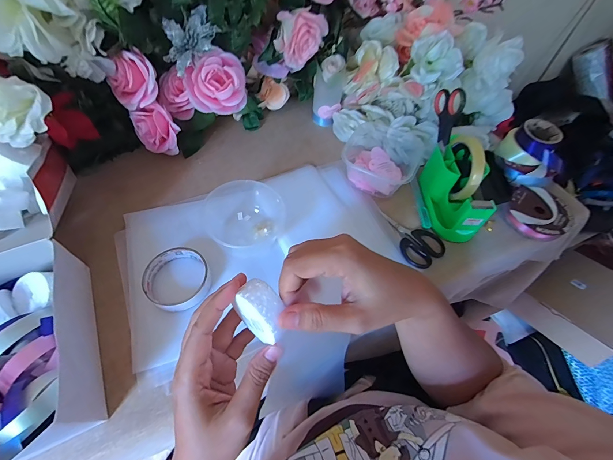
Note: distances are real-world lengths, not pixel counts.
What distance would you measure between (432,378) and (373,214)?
24.4cm

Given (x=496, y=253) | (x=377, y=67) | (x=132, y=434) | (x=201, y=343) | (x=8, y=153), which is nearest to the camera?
(x=201, y=343)

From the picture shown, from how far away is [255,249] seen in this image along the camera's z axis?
424 mm

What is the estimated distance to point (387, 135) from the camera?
1.699 feet

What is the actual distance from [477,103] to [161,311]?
0.64m

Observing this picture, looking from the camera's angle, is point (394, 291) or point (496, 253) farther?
point (496, 253)

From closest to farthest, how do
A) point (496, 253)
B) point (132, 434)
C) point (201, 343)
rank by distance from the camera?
point (201, 343)
point (132, 434)
point (496, 253)

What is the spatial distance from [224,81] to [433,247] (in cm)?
39.8

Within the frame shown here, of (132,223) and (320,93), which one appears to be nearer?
(132,223)

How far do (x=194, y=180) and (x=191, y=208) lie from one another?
7.1cm

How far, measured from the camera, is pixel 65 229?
41.9cm

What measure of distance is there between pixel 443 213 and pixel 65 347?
1.672 ft

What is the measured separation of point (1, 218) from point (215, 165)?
286mm

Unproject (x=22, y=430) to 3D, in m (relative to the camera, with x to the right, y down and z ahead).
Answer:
(-0.257, 0.181, 0.259)

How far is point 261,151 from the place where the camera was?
53.6 centimetres

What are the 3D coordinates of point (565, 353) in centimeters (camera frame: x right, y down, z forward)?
(71.3, 34.0, 82.3)

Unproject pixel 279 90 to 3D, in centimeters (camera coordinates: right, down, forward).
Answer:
(-5.3, -26.6, 56.0)

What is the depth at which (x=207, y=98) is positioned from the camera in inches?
17.08

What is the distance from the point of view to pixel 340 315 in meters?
0.21

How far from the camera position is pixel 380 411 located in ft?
1.05

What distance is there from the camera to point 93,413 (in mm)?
295

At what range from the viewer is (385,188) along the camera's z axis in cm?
48.5

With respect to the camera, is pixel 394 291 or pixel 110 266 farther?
pixel 110 266
